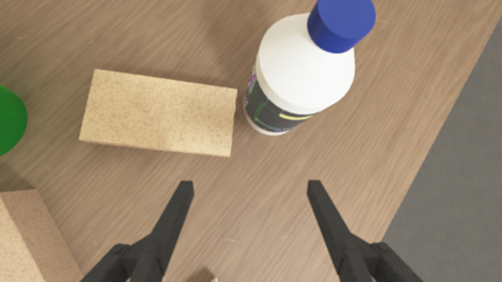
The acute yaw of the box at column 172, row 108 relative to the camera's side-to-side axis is 5°.
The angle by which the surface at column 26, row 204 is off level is 90°.
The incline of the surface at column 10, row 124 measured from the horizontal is 85°.
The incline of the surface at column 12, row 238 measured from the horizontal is 0°.
